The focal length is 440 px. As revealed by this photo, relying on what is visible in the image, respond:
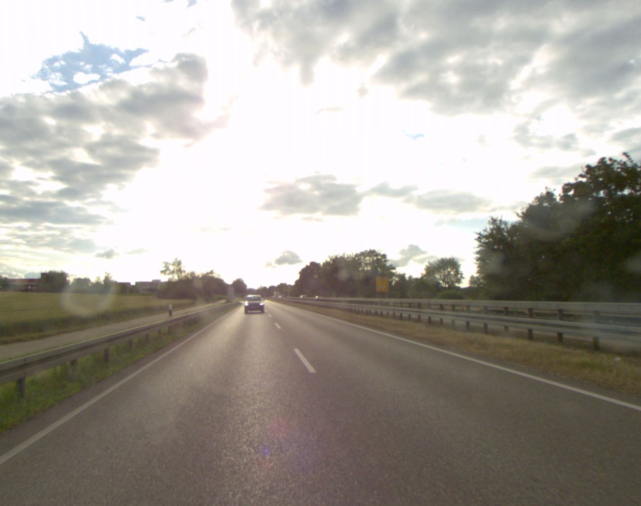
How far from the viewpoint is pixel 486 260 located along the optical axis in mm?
39999

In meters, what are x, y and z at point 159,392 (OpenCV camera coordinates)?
(-2.88, 2.46, 7.20)

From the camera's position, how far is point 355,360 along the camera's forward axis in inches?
422

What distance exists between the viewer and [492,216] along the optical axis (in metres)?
39.4

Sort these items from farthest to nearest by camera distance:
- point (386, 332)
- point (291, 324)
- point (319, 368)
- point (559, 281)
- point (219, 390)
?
point (559, 281) → point (291, 324) → point (386, 332) → point (319, 368) → point (219, 390)

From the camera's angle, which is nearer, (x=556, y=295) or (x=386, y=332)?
(x=386, y=332)

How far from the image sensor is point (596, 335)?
37.2 feet

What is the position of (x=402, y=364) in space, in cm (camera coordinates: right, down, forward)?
(172, 254, 1003)

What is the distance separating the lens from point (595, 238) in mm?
27490

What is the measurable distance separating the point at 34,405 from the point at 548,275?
3465cm

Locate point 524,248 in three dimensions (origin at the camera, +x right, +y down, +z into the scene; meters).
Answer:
(14.12, -0.09, 34.53)

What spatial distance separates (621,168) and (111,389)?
32.4 meters

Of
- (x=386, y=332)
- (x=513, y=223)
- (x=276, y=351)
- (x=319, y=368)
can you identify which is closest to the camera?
(x=319, y=368)

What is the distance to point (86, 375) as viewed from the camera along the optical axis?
341 inches

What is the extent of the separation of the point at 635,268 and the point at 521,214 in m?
11.0

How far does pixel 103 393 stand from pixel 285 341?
27.9 feet

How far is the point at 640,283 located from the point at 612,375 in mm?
21781

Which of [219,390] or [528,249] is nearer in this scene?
[219,390]

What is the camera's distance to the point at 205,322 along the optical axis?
25.8 m

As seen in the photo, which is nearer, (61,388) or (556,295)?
(61,388)

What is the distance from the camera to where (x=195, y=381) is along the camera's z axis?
820cm

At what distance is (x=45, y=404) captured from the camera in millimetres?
6384

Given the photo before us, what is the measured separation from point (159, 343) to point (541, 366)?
11434 millimetres
